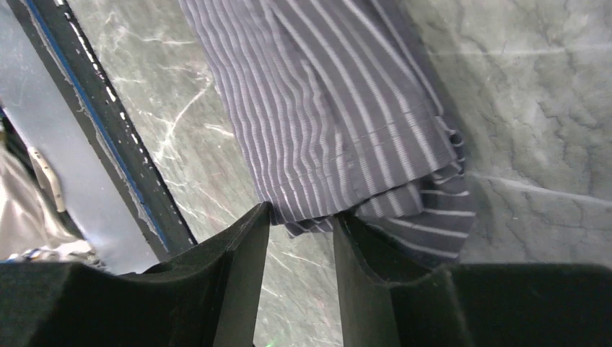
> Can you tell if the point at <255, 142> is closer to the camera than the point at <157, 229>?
yes
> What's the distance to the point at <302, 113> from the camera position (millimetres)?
approximately 124 millimeters
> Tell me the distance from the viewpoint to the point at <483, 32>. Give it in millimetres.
approximately 88 millimeters
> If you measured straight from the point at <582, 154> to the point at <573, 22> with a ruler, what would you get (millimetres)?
approximately 35 millimeters
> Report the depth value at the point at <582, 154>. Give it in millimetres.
approximately 86 millimeters
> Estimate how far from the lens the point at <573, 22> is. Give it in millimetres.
approximately 76 millimeters
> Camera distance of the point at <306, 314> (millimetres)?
approximately 217 millimeters
